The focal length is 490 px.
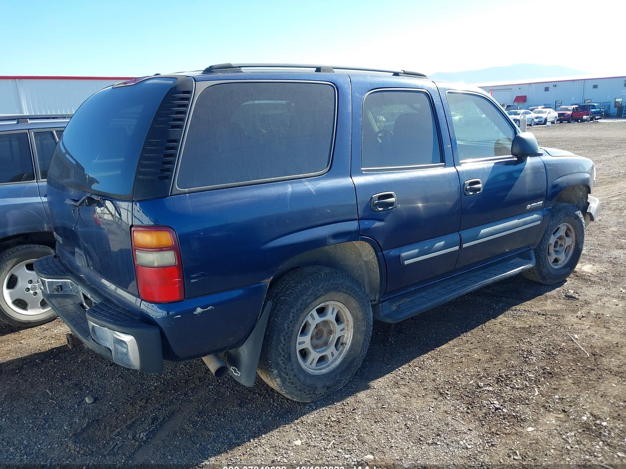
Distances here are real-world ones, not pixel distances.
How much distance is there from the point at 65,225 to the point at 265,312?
149cm

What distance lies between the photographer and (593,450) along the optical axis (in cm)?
267

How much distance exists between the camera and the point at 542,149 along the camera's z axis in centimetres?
481

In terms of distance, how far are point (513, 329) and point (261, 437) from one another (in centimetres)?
239

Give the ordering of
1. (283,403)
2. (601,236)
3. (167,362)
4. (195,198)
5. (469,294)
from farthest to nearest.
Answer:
1. (601,236)
2. (469,294)
3. (167,362)
4. (283,403)
5. (195,198)

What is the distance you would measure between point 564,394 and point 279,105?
259 cm

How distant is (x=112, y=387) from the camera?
3417 mm

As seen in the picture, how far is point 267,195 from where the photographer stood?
277 centimetres

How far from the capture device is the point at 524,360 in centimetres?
364

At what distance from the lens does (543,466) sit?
2573 millimetres

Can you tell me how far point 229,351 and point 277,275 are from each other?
0.55 m

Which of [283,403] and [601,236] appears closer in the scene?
[283,403]

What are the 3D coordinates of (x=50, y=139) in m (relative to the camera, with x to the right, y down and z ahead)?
(-2.45, -0.89, 4.58)

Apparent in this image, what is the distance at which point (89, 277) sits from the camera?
302 cm

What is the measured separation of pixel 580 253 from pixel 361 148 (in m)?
3.25

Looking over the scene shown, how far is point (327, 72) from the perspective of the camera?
129 inches

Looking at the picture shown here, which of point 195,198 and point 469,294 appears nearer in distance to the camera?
point 195,198

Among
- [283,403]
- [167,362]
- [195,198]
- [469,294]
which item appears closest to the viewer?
[195,198]

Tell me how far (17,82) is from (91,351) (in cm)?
2184

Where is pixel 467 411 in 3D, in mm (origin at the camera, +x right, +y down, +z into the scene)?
(963, 1104, 3053)

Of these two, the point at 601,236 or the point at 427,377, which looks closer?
the point at 427,377

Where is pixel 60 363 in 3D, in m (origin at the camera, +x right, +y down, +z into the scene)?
(-1.96, 1.01, 3.80)

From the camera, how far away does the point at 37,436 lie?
2.92 m
